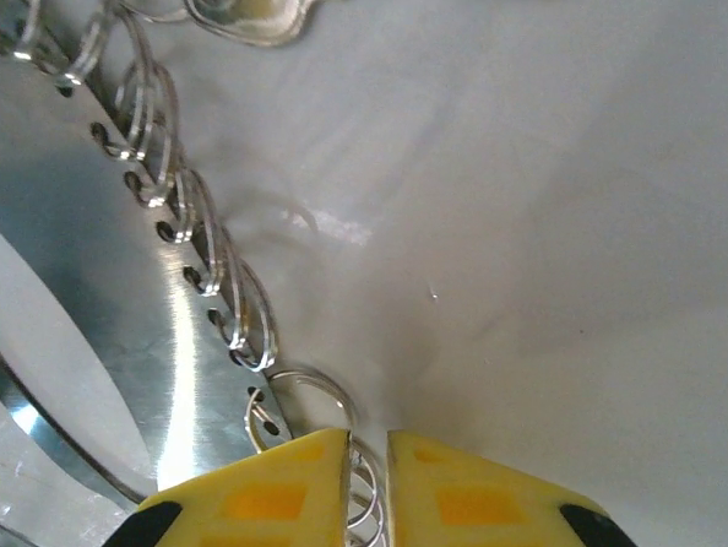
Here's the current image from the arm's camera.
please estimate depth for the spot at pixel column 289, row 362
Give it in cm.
10.0
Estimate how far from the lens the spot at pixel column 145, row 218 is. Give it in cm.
9.4
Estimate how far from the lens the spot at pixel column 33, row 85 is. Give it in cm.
8.8
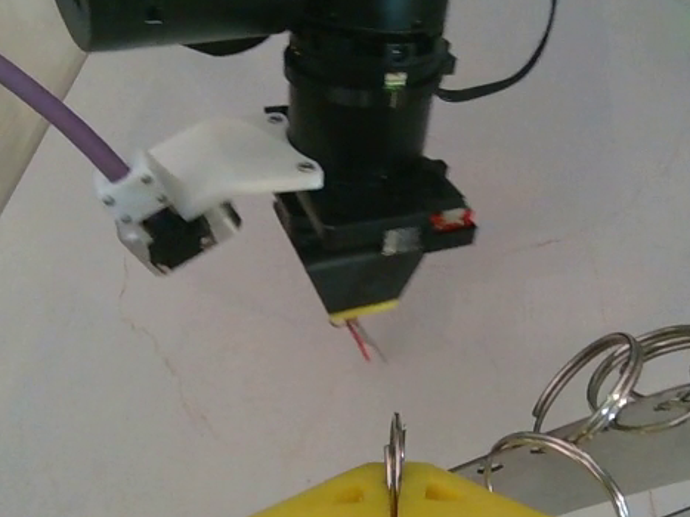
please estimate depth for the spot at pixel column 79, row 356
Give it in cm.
48.9
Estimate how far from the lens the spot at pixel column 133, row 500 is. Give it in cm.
39.2
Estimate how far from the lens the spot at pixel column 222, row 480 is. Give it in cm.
37.1
